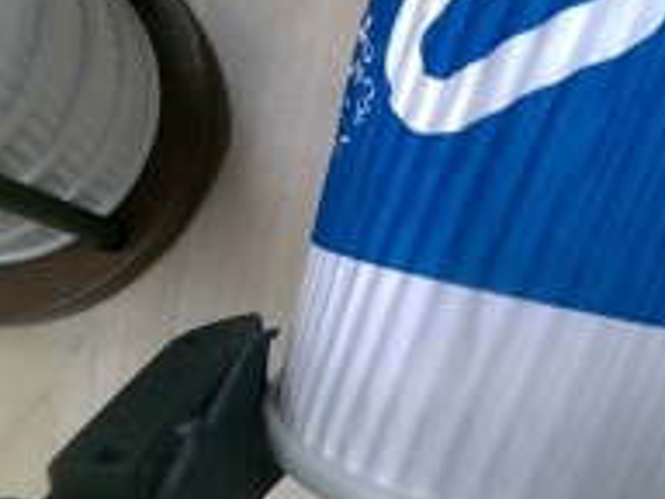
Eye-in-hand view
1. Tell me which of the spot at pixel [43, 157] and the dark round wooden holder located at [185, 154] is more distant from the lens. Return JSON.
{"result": "dark round wooden holder located at [185, 154]"}
